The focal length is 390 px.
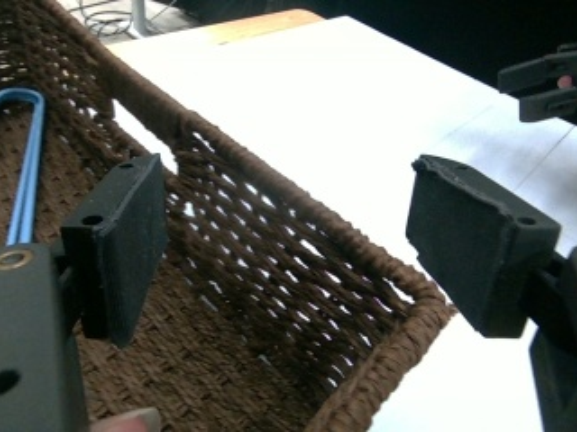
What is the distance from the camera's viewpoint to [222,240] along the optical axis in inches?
8.29

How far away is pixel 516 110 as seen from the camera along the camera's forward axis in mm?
552

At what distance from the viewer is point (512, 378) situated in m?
0.260

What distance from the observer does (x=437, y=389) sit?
243 mm

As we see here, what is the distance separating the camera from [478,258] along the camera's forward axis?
88 millimetres

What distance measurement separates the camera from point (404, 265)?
0.143 m

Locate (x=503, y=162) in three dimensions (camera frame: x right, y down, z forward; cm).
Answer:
(23.8, -5.9, 44.9)

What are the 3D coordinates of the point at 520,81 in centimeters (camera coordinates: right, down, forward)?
(23.5, -13.7, 41.2)

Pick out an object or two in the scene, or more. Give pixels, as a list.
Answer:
- blue hanger (26, 166)

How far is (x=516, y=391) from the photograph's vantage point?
254 millimetres

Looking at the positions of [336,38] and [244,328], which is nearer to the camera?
[244,328]

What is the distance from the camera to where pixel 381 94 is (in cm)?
51.0

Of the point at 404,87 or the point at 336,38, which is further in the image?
the point at 336,38

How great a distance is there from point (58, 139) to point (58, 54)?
0.077 meters

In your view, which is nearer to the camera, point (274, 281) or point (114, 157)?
point (274, 281)

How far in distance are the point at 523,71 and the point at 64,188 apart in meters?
0.442

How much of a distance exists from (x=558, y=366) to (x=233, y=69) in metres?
0.472

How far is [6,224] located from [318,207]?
22.5cm
